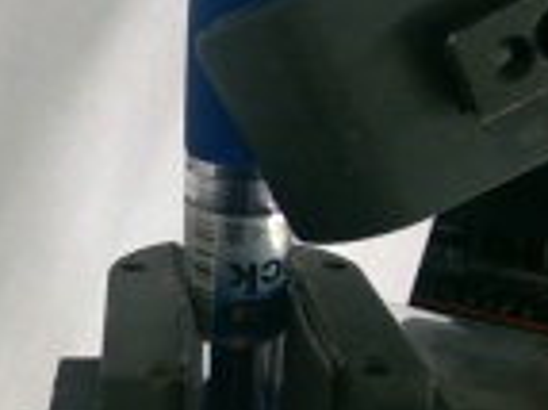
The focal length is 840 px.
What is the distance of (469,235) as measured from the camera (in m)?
1.990

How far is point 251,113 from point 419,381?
0.092 ft

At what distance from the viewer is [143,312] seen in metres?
0.087

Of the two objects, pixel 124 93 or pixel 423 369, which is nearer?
pixel 423 369

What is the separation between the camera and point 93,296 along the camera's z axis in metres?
0.167

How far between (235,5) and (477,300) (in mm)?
2021

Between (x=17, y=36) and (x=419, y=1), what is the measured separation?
0.240ft

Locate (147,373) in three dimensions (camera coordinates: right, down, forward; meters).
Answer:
(-0.012, 0.016, 0.075)

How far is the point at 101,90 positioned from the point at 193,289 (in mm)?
75

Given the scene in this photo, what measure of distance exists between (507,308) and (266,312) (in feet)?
6.541

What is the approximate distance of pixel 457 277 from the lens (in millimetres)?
2028

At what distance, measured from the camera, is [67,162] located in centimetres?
15.0

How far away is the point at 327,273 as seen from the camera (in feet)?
0.324

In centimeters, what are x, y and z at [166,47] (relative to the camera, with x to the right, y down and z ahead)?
(-2.3, -3.3, 17.7)

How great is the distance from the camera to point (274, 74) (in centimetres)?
6.9

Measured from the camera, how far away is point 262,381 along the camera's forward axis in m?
0.093

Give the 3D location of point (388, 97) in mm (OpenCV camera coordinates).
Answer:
(11, -10, 85)

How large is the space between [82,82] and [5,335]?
48 millimetres

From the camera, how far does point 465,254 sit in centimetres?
201.7
